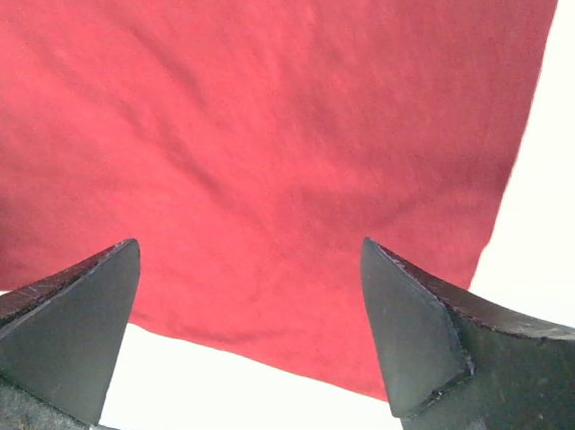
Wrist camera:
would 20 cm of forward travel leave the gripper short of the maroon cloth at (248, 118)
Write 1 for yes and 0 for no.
0
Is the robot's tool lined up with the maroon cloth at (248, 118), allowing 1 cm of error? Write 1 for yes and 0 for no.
0
